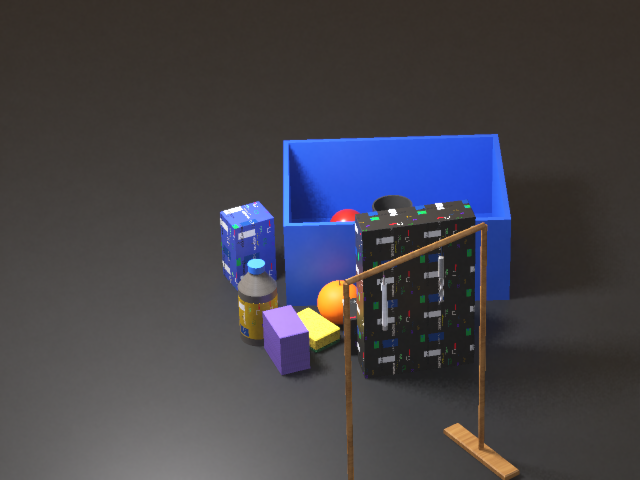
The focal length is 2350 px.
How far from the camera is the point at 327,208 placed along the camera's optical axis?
14.576ft

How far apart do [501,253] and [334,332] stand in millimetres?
333

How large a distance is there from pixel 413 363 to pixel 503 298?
273 millimetres

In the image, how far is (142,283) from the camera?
14.063 ft

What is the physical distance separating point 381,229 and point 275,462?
42.0 centimetres

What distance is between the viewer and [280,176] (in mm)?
4593

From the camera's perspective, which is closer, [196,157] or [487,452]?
[487,452]

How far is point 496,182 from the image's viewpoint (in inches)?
169.59

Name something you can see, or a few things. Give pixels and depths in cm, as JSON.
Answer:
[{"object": "block", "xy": [286, 340], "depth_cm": 399.8}, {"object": "sponge", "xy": [319, 330], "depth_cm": 409.4}]

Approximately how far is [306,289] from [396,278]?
0.311m

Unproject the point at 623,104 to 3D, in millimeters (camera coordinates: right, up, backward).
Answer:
(621, 277, -4798)

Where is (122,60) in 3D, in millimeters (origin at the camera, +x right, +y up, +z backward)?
(-422, 384, -5016)

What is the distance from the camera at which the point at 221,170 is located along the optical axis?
181.82 inches

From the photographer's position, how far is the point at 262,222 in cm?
420.4

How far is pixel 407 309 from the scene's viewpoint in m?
3.960

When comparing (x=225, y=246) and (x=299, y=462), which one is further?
(x=225, y=246)

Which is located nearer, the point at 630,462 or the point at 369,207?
the point at 630,462

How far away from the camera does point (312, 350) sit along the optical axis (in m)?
4.089
